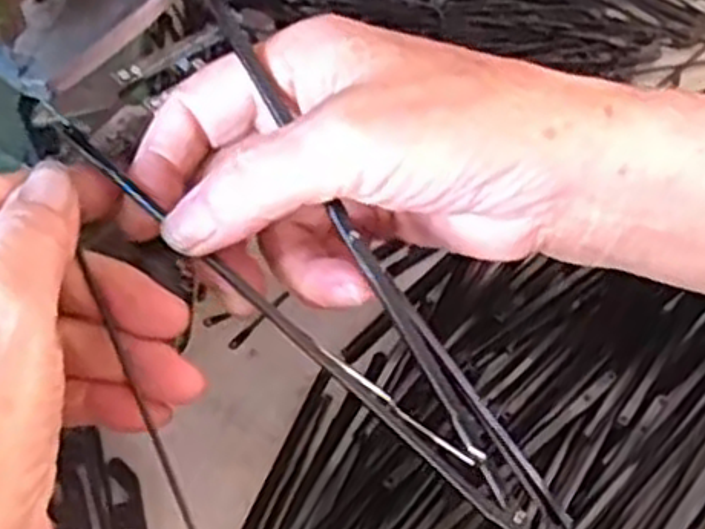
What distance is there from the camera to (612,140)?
252 millimetres

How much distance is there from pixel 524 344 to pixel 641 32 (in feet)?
0.479

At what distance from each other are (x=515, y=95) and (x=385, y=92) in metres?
0.032

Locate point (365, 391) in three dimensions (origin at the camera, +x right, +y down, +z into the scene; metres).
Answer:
(0.004, 0.034, 0.260)

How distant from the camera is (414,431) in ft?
0.849

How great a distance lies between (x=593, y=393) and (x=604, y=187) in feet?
0.227

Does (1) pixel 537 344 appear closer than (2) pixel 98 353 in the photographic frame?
No

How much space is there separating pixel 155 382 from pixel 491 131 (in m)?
0.104

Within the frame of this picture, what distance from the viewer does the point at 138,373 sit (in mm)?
249

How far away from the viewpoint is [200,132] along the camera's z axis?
283mm

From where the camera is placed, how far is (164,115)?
0.281 meters

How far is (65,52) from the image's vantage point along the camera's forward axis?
0.263m

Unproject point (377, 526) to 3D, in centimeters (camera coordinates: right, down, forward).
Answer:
(0.7, 7.4, 27.1)

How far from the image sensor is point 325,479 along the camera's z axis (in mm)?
285

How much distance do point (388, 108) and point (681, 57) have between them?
0.597 ft

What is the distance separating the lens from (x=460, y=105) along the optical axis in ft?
0.804

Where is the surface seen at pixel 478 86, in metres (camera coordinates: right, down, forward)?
(0.031, -0.043, 0.249)

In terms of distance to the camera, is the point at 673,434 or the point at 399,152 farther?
the point at 673,434

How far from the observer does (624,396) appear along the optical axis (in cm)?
29.7

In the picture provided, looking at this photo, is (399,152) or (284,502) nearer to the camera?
(399,152)

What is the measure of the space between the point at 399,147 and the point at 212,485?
11.7 cm
